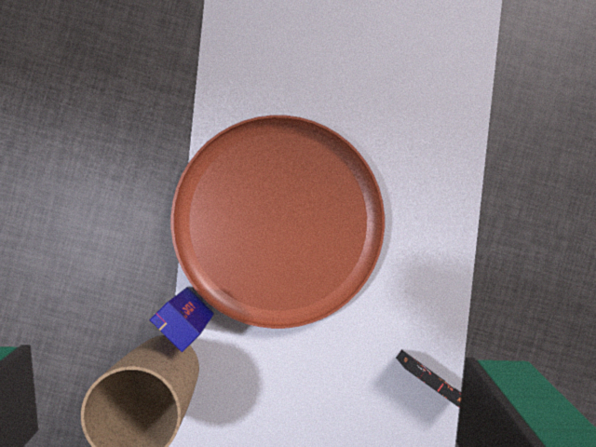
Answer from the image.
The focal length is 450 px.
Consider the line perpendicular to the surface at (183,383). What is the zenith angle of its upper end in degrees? 89
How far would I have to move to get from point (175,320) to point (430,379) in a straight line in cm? 18.6
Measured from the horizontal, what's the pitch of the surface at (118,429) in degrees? 89
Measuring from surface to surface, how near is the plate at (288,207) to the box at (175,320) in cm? 0.5
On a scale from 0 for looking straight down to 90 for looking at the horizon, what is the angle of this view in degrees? 3
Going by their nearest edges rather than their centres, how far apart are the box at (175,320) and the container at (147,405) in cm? 1.1
